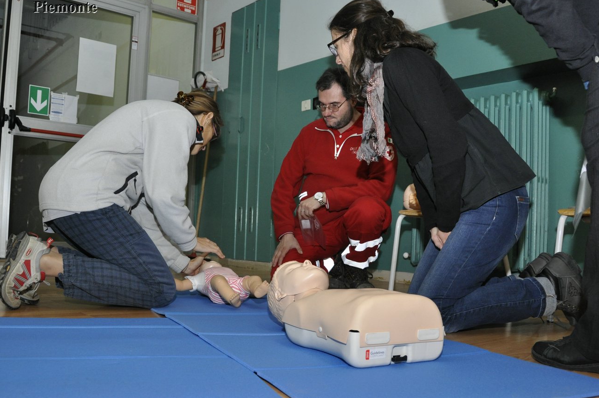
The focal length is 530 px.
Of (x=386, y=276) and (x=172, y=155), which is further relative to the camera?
(x=386, y=276)

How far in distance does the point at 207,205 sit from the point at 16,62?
218 cm

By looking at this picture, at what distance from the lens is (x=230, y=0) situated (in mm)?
5542

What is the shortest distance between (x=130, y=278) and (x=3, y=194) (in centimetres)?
325

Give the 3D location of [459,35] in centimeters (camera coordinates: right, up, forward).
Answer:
(97, 99, 322)

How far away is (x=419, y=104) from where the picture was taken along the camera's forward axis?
5.39 ft

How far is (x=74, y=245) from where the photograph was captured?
2.31 m

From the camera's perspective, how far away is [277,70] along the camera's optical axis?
4.78m

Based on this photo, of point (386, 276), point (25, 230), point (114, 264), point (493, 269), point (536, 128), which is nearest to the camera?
point (493, 269)

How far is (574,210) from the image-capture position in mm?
2140

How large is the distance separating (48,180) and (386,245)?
228cm

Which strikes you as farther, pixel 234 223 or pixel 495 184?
pixel 234 223

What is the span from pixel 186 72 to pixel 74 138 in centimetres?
143

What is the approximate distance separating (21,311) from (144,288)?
459 millimetres

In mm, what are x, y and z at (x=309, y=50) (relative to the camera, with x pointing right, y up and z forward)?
(80, 1224, 4414)

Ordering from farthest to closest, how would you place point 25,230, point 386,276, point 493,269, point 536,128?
point 25,230 > point 386,276 > point 536,128 > point 493,269

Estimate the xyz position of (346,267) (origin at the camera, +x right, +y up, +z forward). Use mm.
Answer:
(266, -387, 2969)

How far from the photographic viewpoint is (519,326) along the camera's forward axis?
83.6 inches

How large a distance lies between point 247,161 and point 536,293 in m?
3.53

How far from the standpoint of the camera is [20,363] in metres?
1.22

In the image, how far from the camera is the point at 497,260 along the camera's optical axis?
1847 mm

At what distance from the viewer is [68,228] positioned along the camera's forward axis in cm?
217
